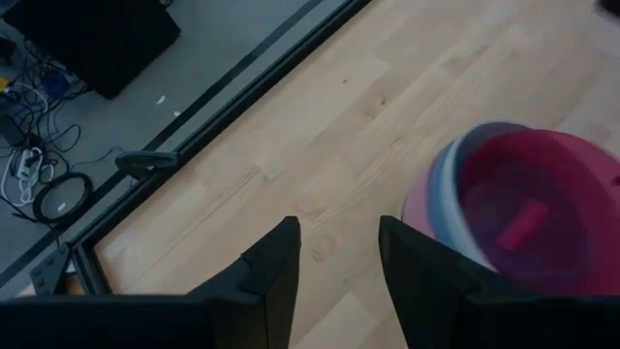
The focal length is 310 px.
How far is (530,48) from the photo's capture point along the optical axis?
41.1 centimetres

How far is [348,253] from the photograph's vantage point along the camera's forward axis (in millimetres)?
357

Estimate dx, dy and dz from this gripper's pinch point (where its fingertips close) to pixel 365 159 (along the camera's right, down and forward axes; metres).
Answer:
(0.058, -0.043, 0.294)

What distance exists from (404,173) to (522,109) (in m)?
0.163

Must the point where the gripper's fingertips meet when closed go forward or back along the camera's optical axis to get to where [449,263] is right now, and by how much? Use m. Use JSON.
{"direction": "back", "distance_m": 0.039}

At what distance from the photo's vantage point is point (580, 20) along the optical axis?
40.9 centimetres

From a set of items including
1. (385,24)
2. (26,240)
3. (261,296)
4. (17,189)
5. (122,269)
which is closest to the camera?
(261,296)

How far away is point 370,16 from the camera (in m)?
0.516

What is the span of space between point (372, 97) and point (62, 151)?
1.979 metres

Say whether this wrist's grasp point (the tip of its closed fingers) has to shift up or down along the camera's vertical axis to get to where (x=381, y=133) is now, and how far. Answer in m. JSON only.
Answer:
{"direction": "up", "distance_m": 0.078}

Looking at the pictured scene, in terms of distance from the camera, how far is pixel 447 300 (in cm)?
6.4

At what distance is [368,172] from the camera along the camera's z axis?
395mm

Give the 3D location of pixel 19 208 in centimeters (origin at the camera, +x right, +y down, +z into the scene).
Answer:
(-149.5, 15.9, 158.5)

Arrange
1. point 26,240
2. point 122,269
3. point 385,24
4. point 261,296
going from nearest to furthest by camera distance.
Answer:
point 261,296 < point 122,269 < point 385,24 < point 26,240

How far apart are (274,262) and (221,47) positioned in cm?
195.7

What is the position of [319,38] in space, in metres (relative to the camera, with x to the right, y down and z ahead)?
(0.011, -0.227, 0.510)

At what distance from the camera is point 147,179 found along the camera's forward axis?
1.530ft

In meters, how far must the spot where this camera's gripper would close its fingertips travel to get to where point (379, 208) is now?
0.270

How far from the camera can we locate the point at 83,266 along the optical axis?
417 mm

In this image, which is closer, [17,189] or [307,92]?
[307,92]

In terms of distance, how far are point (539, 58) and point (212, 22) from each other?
1.945 meters

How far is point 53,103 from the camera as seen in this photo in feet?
6.464

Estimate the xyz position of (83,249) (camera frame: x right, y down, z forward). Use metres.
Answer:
(-0.318, 0.100, 0.431)

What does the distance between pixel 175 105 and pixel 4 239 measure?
1.061m

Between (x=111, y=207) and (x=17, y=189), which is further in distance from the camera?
(x=17, y=189)

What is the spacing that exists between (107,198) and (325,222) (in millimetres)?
1513

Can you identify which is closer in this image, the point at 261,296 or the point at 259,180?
the point at 261,296
